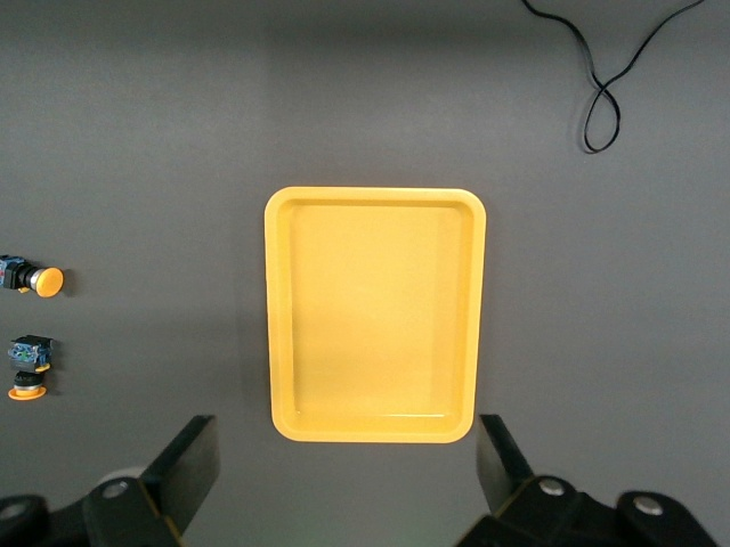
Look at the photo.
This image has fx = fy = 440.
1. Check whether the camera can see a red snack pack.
no
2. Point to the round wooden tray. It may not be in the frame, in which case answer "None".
None
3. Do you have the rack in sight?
no
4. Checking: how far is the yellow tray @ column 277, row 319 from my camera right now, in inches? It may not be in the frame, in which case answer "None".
around 21.8 inches
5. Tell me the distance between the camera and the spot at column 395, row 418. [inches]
around 23.7 inches
